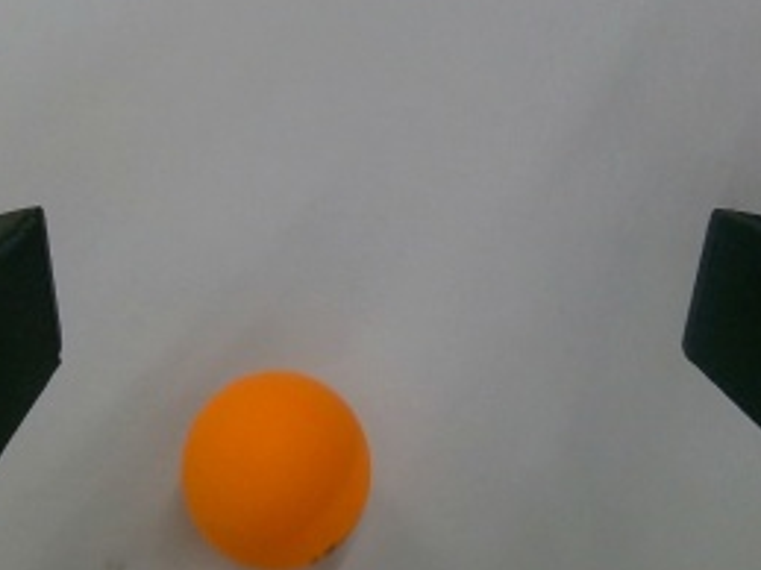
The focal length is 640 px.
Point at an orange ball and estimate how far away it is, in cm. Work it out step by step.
Pixel: (274, 459)
Opposite edges: (183, 470), (368, 470)
Size in pixels = 368 − 183 = 185 px
Physical size ≈ 3.8 cm
Distance from the camera = focal length × physical size ÷ size in pixels = 640 × 3.8 ÷ 185 = 13.1 cm
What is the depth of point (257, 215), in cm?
19.2
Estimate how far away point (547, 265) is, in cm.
19.9
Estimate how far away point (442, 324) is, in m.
0.183
